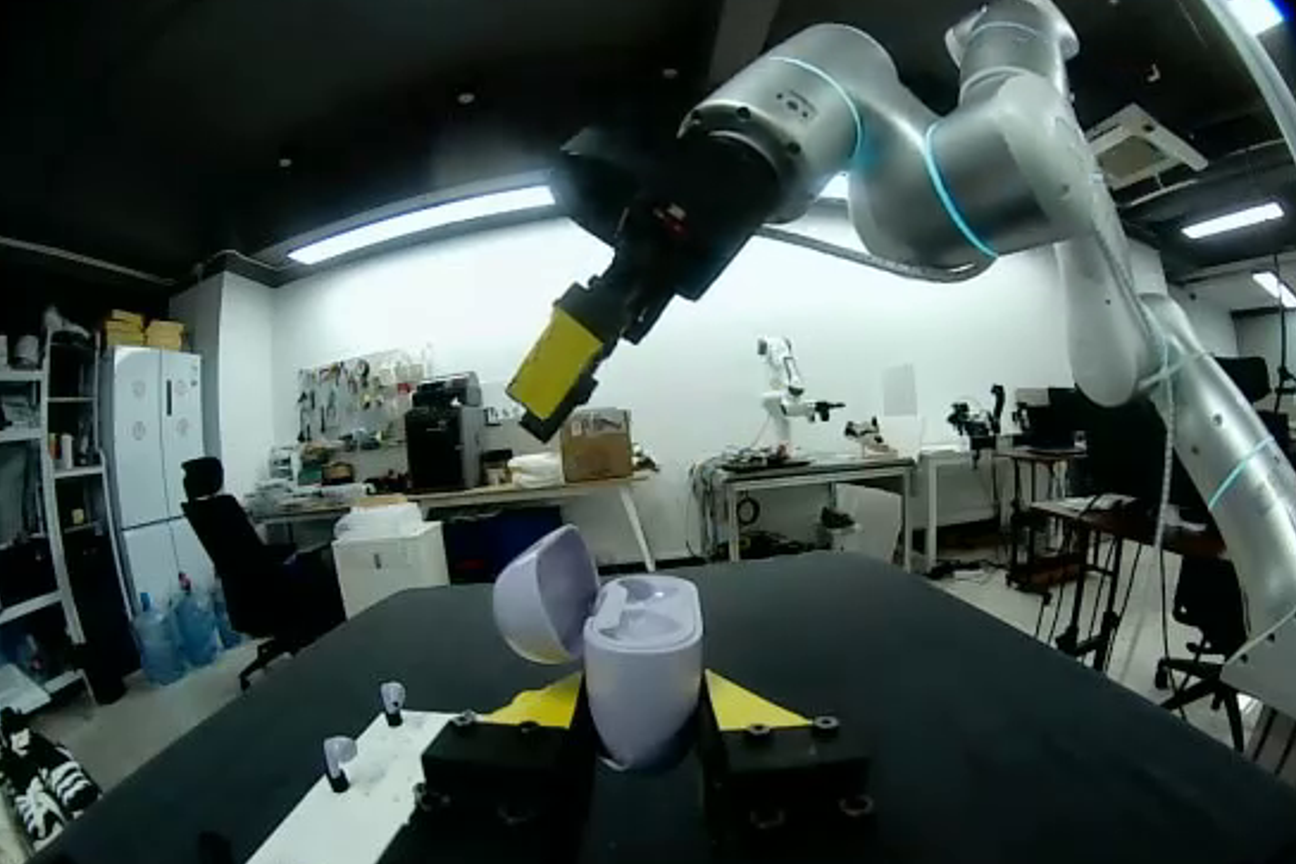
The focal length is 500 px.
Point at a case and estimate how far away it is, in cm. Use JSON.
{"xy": [639, 667], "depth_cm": 9.5}
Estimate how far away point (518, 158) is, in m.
2.65
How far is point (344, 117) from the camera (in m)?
2.06
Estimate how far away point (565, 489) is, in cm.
244.2
